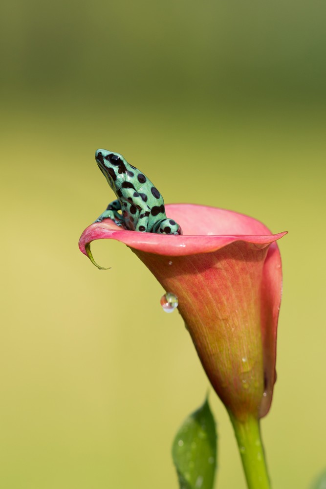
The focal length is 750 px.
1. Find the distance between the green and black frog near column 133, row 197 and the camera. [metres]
Maybe 0.25 m.
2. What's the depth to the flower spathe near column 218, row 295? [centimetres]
It's roughly 24 cm from the lens.
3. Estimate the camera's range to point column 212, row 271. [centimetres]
Roughly 23 cm.
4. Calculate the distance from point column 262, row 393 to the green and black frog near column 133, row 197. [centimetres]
About 8 cm.
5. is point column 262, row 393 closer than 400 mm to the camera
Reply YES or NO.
YES
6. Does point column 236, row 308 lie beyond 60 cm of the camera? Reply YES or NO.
NO
